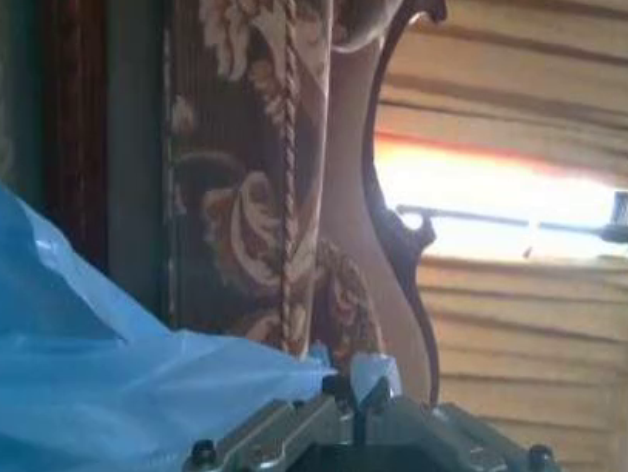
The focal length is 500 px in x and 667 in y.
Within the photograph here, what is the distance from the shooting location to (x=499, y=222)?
2.483 meters

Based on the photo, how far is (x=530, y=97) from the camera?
2300 mm

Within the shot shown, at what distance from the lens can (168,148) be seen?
0.659 m

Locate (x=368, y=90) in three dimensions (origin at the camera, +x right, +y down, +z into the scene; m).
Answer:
(0.176, -0.357, 1.629)

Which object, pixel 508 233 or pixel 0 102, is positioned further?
pixel 508 233

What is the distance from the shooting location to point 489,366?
2690mm

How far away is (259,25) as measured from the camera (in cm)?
62.1

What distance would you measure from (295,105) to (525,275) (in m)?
2.221

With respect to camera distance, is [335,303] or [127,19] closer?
[127,19]

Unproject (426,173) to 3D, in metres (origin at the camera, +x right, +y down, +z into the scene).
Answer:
(0.537, -0.224, 2.377)

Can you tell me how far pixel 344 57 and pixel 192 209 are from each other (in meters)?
0.967

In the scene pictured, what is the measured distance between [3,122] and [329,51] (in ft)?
1.581

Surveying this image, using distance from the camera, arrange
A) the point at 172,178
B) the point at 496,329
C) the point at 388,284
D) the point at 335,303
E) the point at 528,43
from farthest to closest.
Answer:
the point at 496,329
the point at 528,43
the point at 388,284
the point at 335,303
the point at 172,178

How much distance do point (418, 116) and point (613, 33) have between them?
93.4cm

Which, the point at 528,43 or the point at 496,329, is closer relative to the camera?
the point at 528,43

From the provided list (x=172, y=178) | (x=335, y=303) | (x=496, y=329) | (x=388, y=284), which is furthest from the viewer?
(x=496, y=329)

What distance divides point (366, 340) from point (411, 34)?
1166 mm

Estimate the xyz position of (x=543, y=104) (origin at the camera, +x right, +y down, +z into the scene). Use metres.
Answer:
(1.078, -0.465, 2.310)

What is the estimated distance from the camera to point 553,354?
268.4cm

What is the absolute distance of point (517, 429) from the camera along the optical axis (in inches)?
108.19

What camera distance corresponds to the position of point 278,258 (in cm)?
71.5

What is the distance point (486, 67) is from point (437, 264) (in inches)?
29.59

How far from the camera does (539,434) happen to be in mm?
2762
